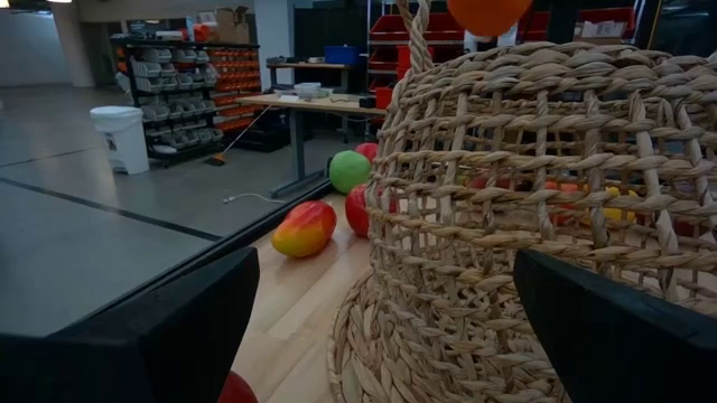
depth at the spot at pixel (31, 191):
2.7m
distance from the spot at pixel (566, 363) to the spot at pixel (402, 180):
0.1m
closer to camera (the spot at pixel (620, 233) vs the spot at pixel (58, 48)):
the spot at pixel (620, 233)
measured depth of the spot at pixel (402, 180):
0.2m
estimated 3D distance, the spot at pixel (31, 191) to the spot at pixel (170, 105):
1.3m
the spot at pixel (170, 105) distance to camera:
3.4m
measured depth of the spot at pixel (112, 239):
2.1m
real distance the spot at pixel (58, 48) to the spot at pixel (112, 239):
4.7m
